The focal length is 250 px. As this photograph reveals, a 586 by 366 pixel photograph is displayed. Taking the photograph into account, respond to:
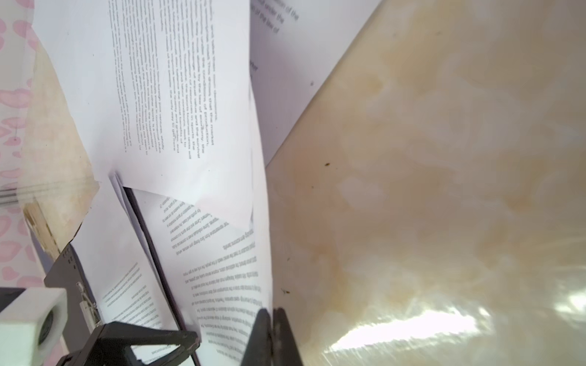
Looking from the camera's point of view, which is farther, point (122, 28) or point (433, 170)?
point (122, 28)

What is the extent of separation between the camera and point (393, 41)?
0.107m

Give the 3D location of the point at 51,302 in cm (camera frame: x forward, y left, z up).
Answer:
(13.2, 14.3, -6.6)

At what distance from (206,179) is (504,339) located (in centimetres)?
17.3

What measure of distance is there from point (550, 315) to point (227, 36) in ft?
0.627

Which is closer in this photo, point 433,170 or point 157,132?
point 433,170

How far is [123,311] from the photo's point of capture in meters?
0.300

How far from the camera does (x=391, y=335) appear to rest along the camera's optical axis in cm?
12.8

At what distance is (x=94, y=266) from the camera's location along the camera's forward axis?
0.330 meters

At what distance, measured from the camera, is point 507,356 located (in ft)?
0.345

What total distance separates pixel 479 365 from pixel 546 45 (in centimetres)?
11.4

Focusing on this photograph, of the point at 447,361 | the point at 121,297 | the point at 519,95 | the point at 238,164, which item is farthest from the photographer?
the point at 121,297

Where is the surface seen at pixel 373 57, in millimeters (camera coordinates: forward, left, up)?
(112, -35, 51)

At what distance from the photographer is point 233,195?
166mm

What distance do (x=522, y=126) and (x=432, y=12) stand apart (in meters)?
0.050

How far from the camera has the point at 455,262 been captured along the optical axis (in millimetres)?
109

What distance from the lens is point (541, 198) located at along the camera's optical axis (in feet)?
0.306

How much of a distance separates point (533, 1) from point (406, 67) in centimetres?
3.7

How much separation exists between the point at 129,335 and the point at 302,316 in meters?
0.157

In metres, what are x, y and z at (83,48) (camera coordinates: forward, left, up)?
(0.257, 0.239, 0.144)

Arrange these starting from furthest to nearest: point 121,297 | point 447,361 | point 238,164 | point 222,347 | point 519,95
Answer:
1. point 121,297
2. point 222,347
3. point 238,164
4. point 447,361
5. point 519,95

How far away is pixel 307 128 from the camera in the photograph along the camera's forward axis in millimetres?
133

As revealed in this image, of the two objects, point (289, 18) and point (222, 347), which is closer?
point (289, 18)
